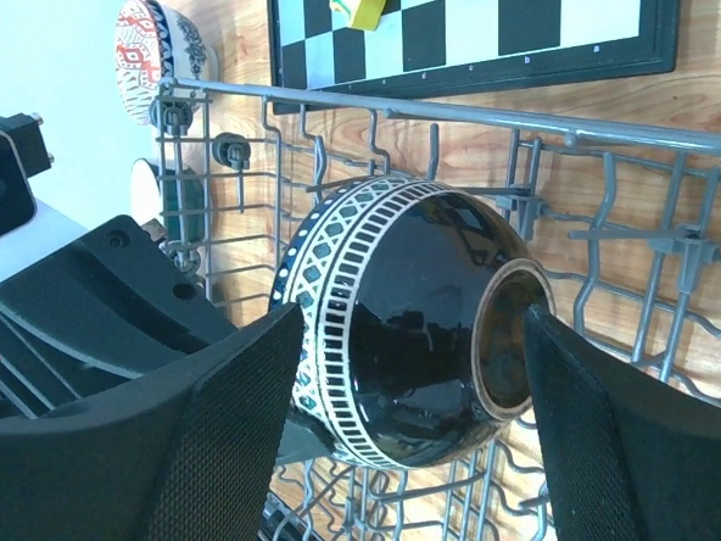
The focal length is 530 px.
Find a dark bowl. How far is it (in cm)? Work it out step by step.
Location: (413, 279)
Edge pixels: (372, 465), (439, 184)
Size in the image = √((439 - 372)² + (465 - 184)²) = 289 px
Physical size ≈ 9.3 cm
Distance = focal length · physical size / size in the image = 530 · 9.3 / 289 = 17.1 cm
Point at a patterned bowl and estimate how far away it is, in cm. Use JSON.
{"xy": [162, 50], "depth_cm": 46.7}
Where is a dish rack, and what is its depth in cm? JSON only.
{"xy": [474, 498], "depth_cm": 33.6}
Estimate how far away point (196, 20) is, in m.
0.56
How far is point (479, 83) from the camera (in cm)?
27.0
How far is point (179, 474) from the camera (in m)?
0.08
